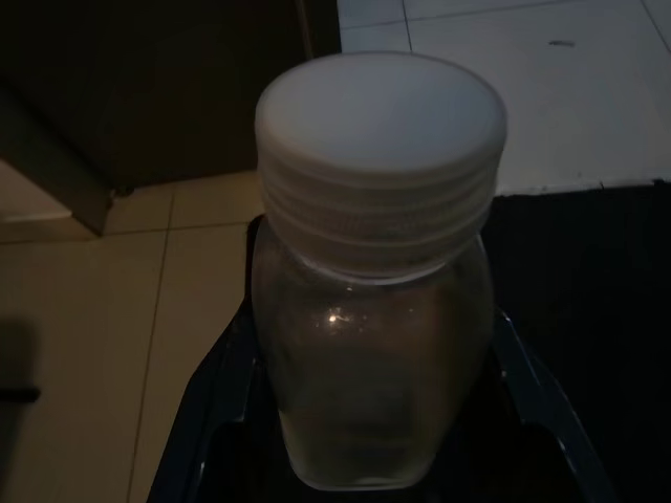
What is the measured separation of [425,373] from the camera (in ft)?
0.23

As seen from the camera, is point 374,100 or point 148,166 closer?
point 374,100

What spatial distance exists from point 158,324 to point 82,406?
19.8cm

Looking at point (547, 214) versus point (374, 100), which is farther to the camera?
point (547, 214)

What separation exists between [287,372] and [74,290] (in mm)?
959

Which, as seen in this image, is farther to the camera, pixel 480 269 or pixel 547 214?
pixel 547 214

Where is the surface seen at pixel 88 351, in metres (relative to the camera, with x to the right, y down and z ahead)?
(-0.482, 0.194, 0.818)

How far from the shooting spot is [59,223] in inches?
34.15

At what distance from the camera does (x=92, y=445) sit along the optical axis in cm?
76.6

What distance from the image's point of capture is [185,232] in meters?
0.90

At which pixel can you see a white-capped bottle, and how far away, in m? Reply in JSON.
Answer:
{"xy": [375, 262], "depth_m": 0.060}

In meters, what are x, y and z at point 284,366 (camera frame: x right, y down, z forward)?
(-0.009, 0.019, 0.072)

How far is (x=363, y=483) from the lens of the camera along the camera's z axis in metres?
0.10

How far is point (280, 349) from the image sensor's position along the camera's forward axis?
0.07 metres

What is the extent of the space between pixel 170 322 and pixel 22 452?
1.135ft

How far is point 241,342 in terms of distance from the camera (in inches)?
2.90

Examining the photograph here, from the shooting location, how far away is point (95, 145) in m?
0.83

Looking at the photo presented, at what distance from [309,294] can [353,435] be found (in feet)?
0.11
